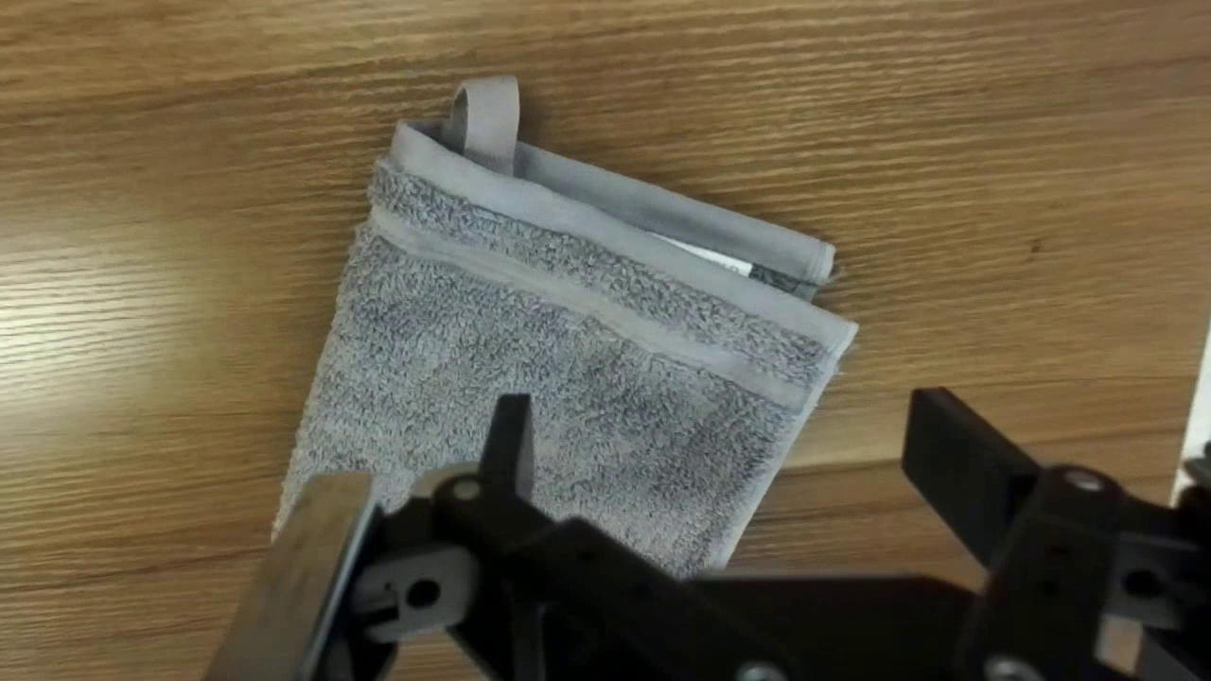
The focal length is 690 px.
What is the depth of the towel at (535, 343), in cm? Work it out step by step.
Physical size ≈ 17.1 cm
Edges: (340, 287), (804, 422)
Apparent size = √((804 - 340)² + (422 - 287)²) = 483 px
Distance from the camera = focal length · physical size / apparent size = 690 · 17.1 / 483 = 24.4 cm
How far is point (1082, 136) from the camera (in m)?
0.232
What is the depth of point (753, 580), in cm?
9.5
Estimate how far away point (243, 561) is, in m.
0.299
